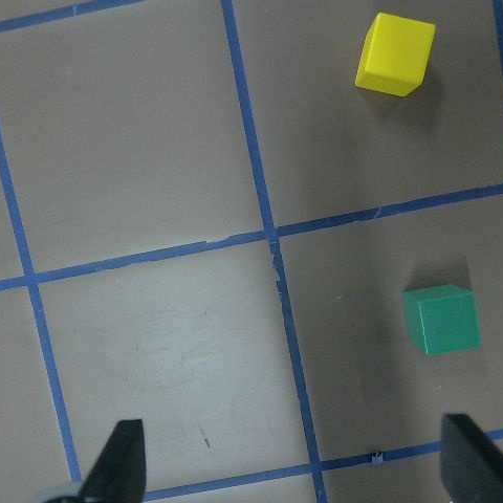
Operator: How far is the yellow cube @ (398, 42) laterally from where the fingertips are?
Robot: Right: 10.6 cm.
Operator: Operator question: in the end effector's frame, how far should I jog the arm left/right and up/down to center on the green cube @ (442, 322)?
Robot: Right: 15.2 cm / down: 3.2 cm.
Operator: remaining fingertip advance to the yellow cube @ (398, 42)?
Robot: 26.3 cm.
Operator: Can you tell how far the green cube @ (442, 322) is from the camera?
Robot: 42.3 cm.
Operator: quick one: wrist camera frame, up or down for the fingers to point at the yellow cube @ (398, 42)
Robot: Up.
